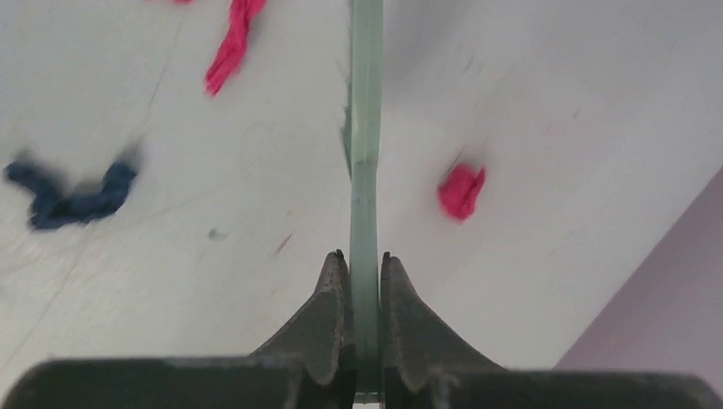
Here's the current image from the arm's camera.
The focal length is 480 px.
Query: How far from the camera would you say point <271, 20> is?
Result: 287 mm.
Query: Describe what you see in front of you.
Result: A whitish, lightly marked surface has a few bright pink scraps and a curved dark blue piece lying on it. A long pale green strip runs down the middle of the view to between the dark gripper fingers at the bottom. A pinkish-purple area shows at the lower right.
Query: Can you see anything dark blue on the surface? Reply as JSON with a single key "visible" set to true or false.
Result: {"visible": true}
Query: closer to camera: the dark blue scrap @ <80, 210> or the small magenta scrap @ <461, 191>?
Result: The dark blue scrap.
Query: At what distance from the camera does point <316, 155> appear?
Result: 327 mm.
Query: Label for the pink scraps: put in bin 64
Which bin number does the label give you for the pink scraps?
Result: Bin 64
Query: How far away does point <634, 14> sit from the point where this was shot?
Result: 356 mm.
